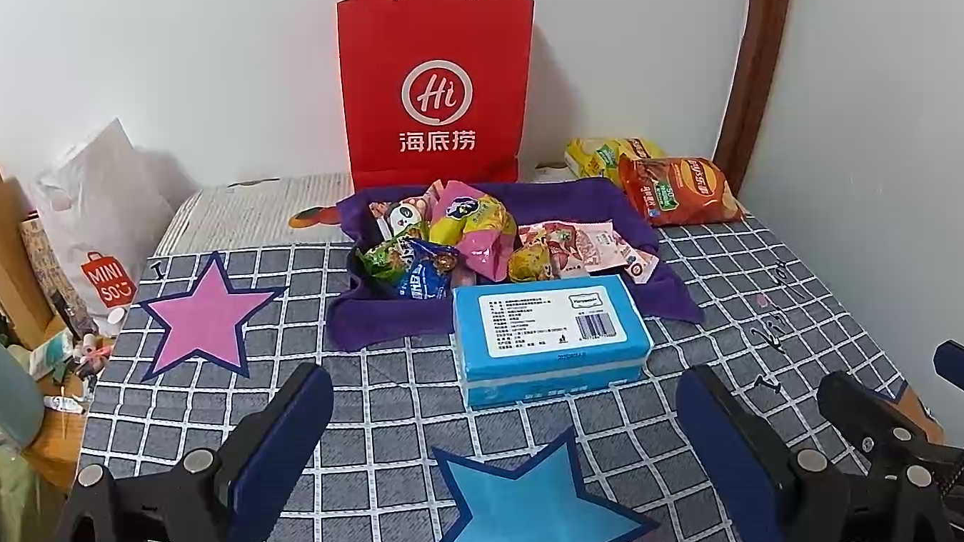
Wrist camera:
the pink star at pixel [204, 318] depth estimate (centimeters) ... 38.2
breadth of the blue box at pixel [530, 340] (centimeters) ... 9.9
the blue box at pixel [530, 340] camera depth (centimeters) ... 33.7
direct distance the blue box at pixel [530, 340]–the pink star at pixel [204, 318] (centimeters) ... 34.0
